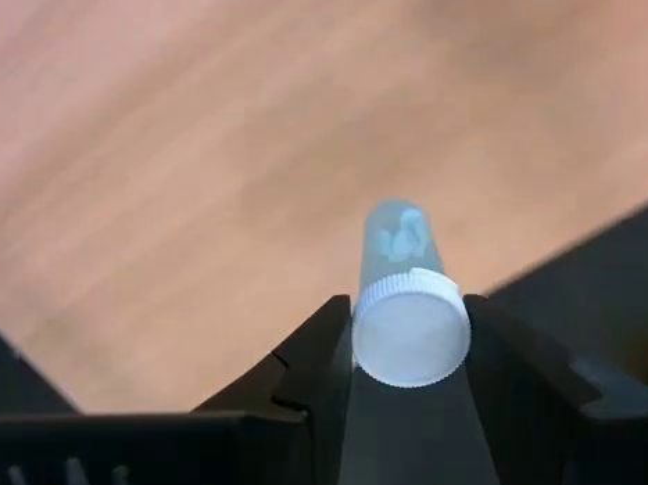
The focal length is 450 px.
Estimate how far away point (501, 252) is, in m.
0.177
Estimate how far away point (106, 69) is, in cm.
15.8
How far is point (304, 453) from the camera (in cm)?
6.1
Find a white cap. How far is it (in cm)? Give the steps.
Pixel: (410, 316)
Endpoints: (411, 270), (411, 387)
Apparent size = 387 - 270 = 117 px
True size ~ 2.6 cm
Distance from the camera = focal length * true size / apparent size = 450 * 2.6 / 117 = 10.0 cm
